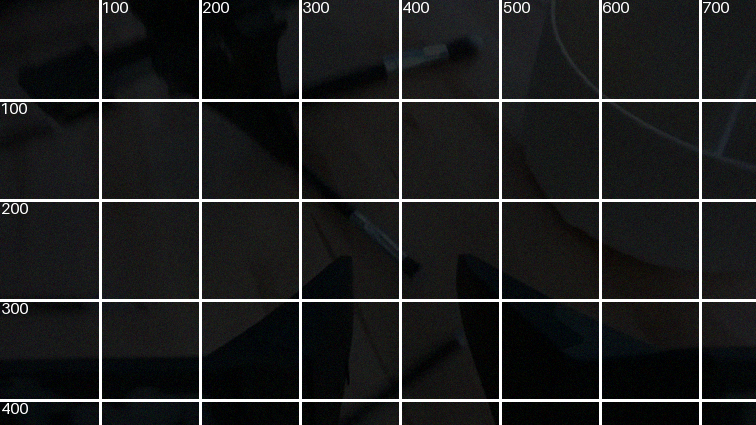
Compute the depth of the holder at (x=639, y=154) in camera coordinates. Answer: 0.129 m
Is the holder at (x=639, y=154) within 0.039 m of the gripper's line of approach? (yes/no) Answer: No
